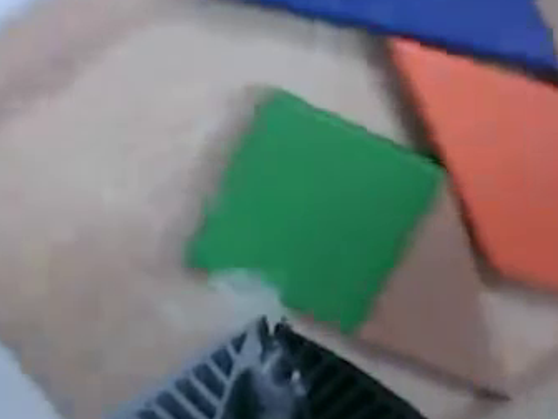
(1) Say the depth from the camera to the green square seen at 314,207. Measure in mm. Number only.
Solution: 134
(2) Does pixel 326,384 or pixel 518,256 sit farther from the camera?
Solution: pixel 518,256
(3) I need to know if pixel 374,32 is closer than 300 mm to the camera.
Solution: Yes
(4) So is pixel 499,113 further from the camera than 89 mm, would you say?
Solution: Yes
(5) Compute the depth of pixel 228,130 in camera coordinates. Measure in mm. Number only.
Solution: 137
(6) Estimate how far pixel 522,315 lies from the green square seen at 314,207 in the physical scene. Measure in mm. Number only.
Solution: 47
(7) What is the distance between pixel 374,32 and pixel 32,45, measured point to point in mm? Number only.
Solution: 59
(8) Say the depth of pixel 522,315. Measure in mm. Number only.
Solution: 143
